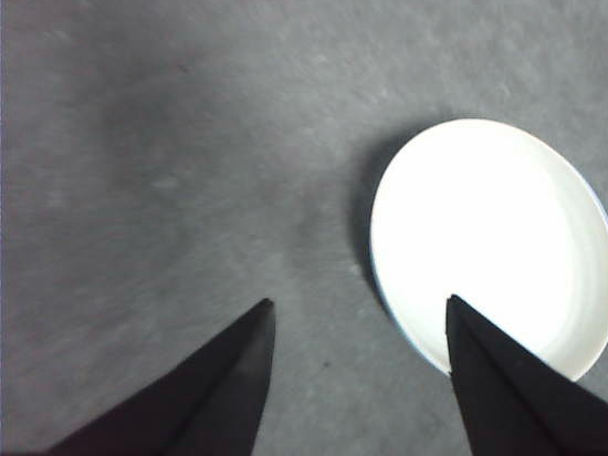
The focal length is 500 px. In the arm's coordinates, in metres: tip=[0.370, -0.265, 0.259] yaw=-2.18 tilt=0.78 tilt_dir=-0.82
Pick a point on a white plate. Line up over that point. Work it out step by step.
White plate: pixel (484, 217)
Going straight down, the gripper lands at: (294, 372)
Gap right in the image ≈ 0.145 m
Gap up in the image ≈ 0.117 m
Image right, in the arm's axes = (cos(yaw), sin(yaw)) = (cos(-2.18), sin(-2.18)) = (-0.572, -0.820)
Image up, in the arm's axes = (-sin(yaw), cos(yaw)) = (0.820, -0.572)
Move = gap right × image right + gap up × image up = 0.145 × (-0.572, -0.820) + 0.117 × (0.820, -0.572) = (0.013, -0.186) m
Goal = tip + move = (0.370, -0.265) + (0.013, -0.186) = (0.383, -0.451) m
Distance to move = √(0.013² + (-0.186)²) = 0.186 m
Already lined up (within 0.02 m)? 0.186 ≥ 0.02, so no
